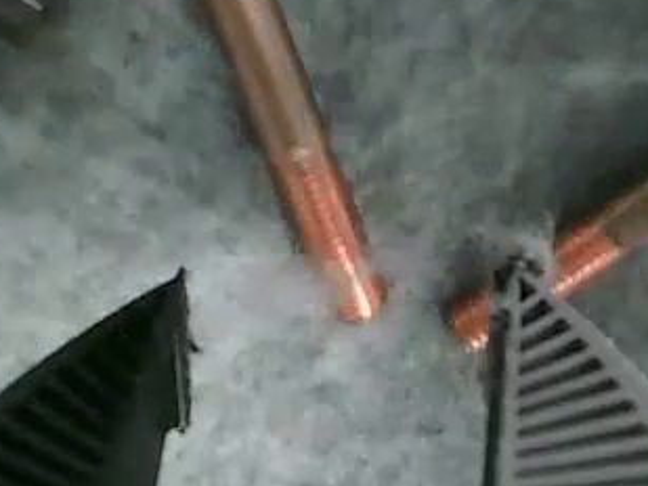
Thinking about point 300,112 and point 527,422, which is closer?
point 527,422

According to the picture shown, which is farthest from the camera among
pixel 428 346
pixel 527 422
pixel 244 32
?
pixel 428 346

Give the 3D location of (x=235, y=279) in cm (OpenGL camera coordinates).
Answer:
(-1.3, -0.6, -14.2)

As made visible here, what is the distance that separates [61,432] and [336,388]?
55 millimetres

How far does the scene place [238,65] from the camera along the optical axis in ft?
0.420

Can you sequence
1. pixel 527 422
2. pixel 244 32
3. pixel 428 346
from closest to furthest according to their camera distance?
pixel 527 422 < pixel 244 32 < pixel 428 346

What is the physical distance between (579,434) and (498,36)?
6.1cm

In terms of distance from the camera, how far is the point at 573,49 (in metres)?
0.138

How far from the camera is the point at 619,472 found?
93 mm

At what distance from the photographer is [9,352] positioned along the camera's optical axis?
0.140m

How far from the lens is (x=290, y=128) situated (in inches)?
5.13

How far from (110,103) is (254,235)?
0.029m

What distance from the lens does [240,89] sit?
0.429 ft

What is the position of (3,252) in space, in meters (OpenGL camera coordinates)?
(-0.047, -0.002, -0.136)

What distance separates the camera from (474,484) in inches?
6.13

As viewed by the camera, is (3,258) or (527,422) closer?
(527,422)

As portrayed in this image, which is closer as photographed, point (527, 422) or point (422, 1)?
point (527, 422)

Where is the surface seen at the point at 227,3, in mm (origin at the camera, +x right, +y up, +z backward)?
(-13, 32, -124)

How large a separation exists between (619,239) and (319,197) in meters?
0.043

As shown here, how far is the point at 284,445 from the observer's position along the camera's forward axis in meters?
0.150

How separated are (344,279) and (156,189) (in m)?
0.030

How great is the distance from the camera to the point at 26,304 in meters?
0.139
